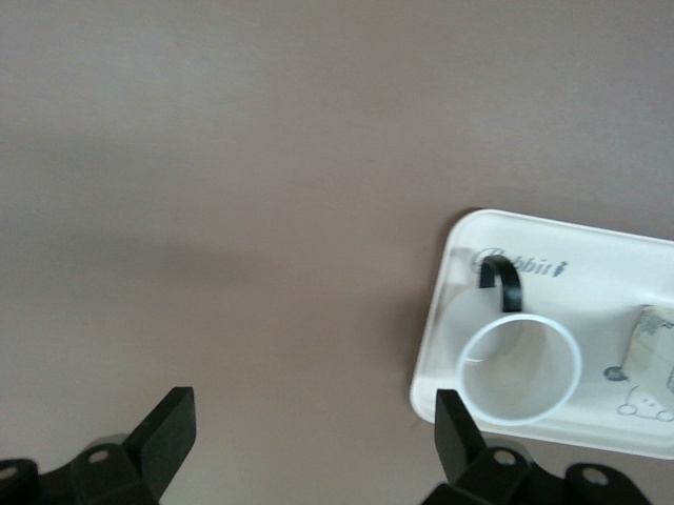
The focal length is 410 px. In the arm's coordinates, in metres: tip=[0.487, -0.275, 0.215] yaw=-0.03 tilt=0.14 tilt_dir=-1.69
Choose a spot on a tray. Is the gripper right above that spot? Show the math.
Tray: at (591, 278)
Where the gripper would land: (332, 269)
Gap right in the picture ≈ 0.239 m
Gap up in the picture ≈ -0.012 m
Picture right, in the arm's axes = (cos(yaw), sin(yaw)) = (cos(-0.03), sin(-0.03)) = (1.000, -0.030)
Picture up, in the arm's axes = (-sin(yaw), cos(yaw)) = (0.030, 1.000)
Move = gap right × picture right + gap up × picture up = 0.239 × (1.000, -0.030) + (-0.012) × (0.030, 1.000) = (0.239, -0.019) m
Goal = tip + move = (0.487, -0.275) + (0.239, -0.019) = (0.726, -0.294) m
Distance to move = √(0.239² + (-0.019)²) = 0.240 m
Lined up (within 0.02 m)? 0.240 ≥ 0.02, so no
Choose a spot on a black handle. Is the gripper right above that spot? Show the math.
Black handle: at (497, 263)
Where the gripper would land: (332, 269)
Gap right in the picture ≈ 0.132 m
Gap up in the picture ≈ 0.018 m
Picture right, in the arm's axes = (cos(yaw), sin(yaw)) = (cos(-0.03), sin(-0.03)) = (1.000, -0.030)
Picture up, in the arm's axes = (-sin(yaw), cos(yaw)) = (0.030, 1.000)
Move = gap right × picture right + gap up × picture up = 0.132 × (1.000, -0.030) + 0.018 × (0.030, 1.000) = (0.133, 0.014) m
Goal = tip + move = (0.487, -0.275) + (0.133, 0.014) = (0.620, -0.261) m
Distance to move = √(0.133² + 0.014²) = 0.134 m
Lined up (within 0.02 m)? 0.134 ≥ 0.02, so no
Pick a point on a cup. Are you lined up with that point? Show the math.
Cup: at (516, 358)
Where the gripper would land: (332, 269)
Gap right in the picture ≈ 0.172 m
Gap up in the picture ≈ -0.085 m
Picture right, in the arm's axes = (cos(yaw), sin(yaw)) = (cos(-0.03), sin(-0.03)) = (1.000, -0.030)
Picture up, in the arm's axes = (-sin(yaw), cos(yaw)) = (0.030, 1.000)
Move = gap right × picture right + gap up × picture up = 0.172 × (1.000, -0.030) + (-0.085) × (0.030, 1.000) = (0.169, -0.090) m
Goal = tip + move = (0.487, -0.275) + (0.169, -0.090) = (0.656, -0.365) m
Distance to move = √(0.169² + (-0.090)²) = 0.191 m
Lined up (within 0.02 m)? 0.191 ≥ 0.02, so no
